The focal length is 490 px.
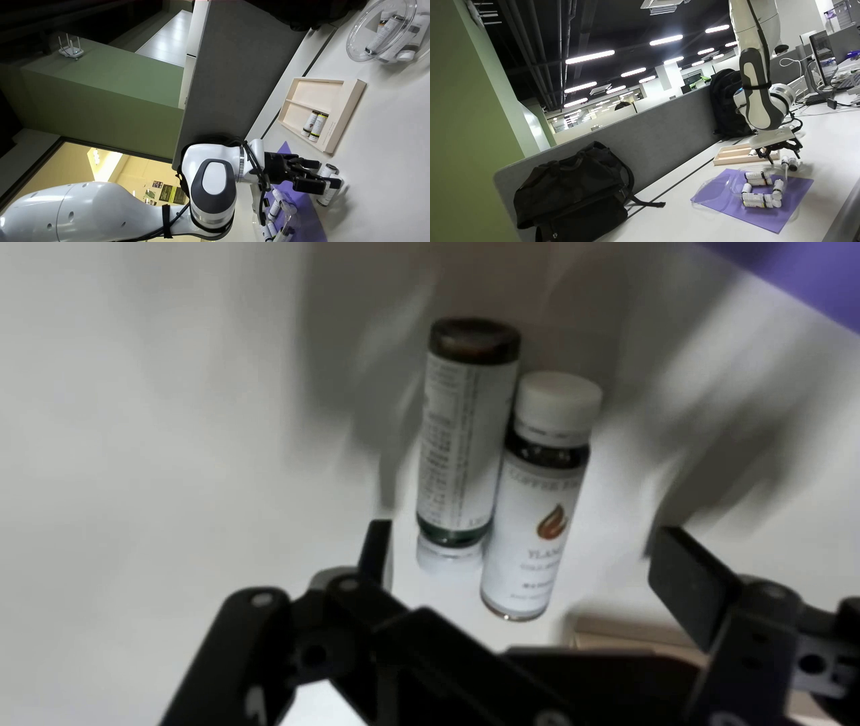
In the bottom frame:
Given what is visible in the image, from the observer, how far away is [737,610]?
0.333 ft

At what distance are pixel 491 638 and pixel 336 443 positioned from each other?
10.2 centimetres

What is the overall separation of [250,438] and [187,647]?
0.124m

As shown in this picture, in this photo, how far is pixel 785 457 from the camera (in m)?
0.146

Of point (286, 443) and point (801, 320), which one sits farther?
point (286, 443)

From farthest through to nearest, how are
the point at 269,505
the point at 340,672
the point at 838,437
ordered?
the point at 269,505 > the point at 838,437 > the point at 340,672

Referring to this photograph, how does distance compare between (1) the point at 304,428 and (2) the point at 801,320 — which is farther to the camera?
(1) the point at 304,428

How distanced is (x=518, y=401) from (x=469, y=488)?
0.028 meters

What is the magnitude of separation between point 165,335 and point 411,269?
0.265ft

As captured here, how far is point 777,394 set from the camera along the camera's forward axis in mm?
137

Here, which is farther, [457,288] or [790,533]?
[790,533]

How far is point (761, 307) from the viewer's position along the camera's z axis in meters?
0.127

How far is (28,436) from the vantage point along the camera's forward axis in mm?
180

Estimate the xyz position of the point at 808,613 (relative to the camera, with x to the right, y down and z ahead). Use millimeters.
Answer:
(88, 30, 116)

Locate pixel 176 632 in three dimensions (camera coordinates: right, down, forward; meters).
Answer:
(-0.118, 0.067, 0.227)

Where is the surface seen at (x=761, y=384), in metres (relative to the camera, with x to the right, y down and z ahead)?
(0.091, -0.028, 0.136)

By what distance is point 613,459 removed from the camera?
154 mm

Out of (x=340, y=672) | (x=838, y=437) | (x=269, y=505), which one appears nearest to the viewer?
(x=340, y=672)

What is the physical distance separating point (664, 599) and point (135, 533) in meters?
0.197

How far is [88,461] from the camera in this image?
0.182m

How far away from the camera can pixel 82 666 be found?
0.825 ft

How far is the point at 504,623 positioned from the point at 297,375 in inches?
4.78

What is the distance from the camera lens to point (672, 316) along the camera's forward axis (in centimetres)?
13.1
